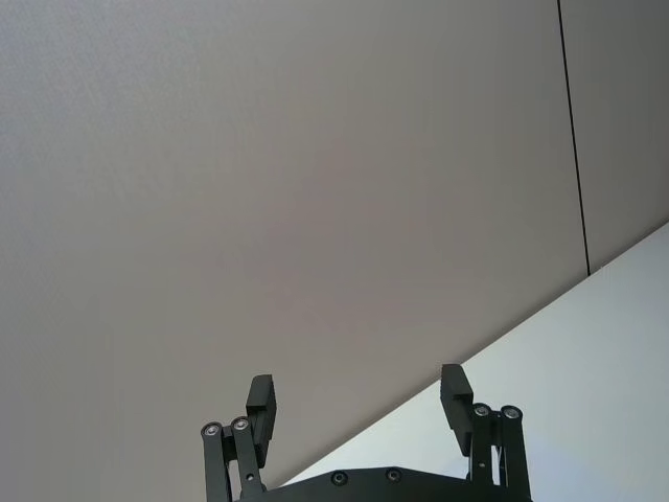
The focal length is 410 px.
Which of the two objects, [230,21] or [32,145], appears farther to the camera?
[230,21]

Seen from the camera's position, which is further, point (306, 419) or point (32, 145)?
point (306, 419)

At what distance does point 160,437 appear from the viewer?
307 millimetres

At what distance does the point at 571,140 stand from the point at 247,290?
432mm

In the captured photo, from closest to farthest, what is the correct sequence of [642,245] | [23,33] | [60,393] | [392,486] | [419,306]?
[392,486], [23,33], [60,393], [419,306], [642,245]

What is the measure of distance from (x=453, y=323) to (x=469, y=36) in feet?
0.963

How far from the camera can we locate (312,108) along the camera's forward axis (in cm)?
33.2

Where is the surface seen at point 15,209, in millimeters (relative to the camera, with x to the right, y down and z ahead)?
(-194, -21, 247)

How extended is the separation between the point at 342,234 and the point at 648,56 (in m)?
0.529

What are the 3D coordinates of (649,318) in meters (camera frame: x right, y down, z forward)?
(0.333, 0.078, 0.433)

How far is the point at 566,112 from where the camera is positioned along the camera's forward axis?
0.489 meters

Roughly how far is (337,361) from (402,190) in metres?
0.169

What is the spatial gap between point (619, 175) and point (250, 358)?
551 millimetres

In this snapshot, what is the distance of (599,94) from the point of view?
0.517 meters

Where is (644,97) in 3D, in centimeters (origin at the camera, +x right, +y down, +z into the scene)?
(43.0, -20.5, 56.9)

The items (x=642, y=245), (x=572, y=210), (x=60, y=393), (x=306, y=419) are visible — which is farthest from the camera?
(x=642, y=245)

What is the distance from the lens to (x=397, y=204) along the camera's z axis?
1.269 feet

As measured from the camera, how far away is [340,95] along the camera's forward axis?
13.50 inches

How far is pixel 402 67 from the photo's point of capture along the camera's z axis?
0.370 m

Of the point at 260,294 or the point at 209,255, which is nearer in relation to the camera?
the point at 209,255

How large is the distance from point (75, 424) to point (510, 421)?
0.915ft

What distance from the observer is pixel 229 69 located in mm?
296

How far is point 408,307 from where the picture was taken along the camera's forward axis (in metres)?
0.410
